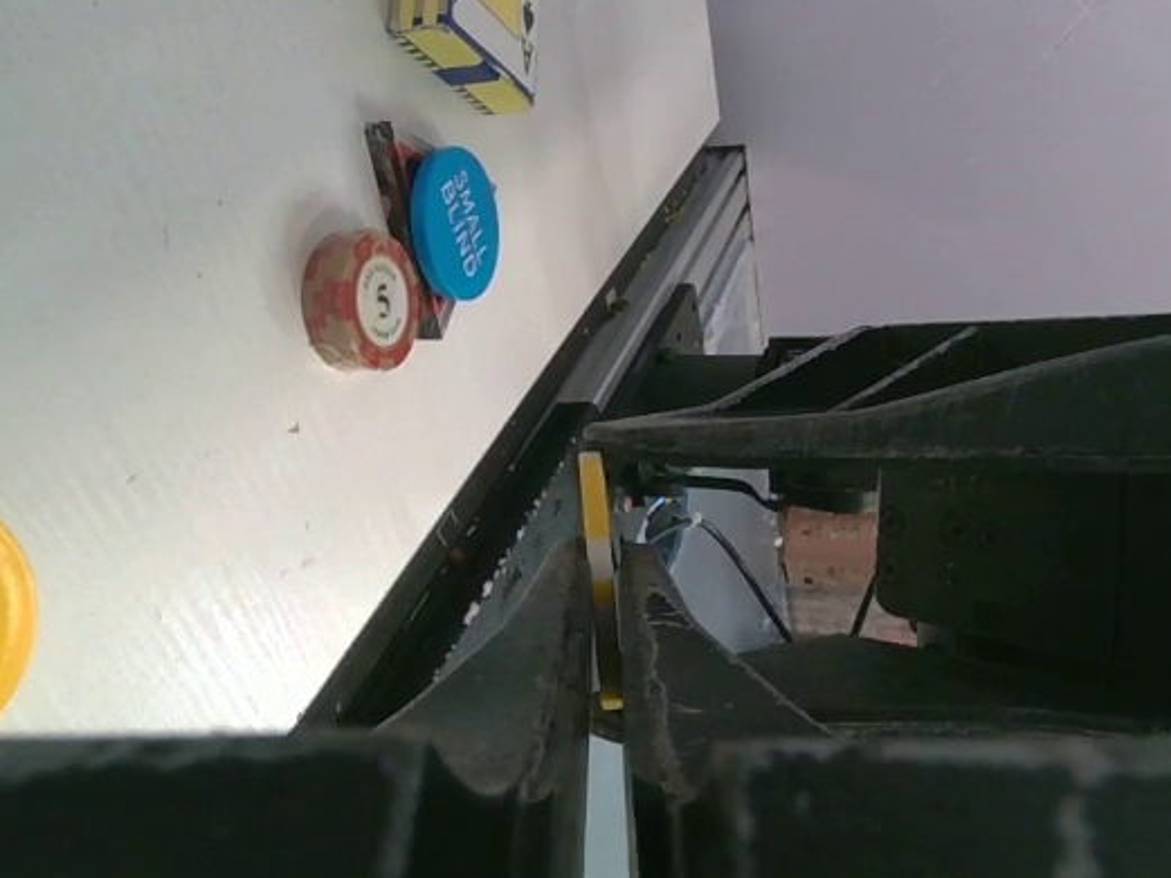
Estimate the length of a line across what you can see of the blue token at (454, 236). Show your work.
Physical size ≈ 4.9 cm
Edges: (454, 149), (454, 299)
Apparent size = 299 - 149 = 150 px
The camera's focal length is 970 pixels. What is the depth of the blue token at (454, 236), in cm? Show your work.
Depth = focal length · physical size / apparent size = 970 · 4.9 / 150 = 31.7 cm
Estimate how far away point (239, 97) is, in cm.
24.0
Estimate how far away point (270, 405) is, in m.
0.26
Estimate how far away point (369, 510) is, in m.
0.30
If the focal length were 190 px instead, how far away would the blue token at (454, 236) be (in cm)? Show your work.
Depth = focal length · physical size / apparent size = 190 · 4.9 / 150 = 6.2 cm
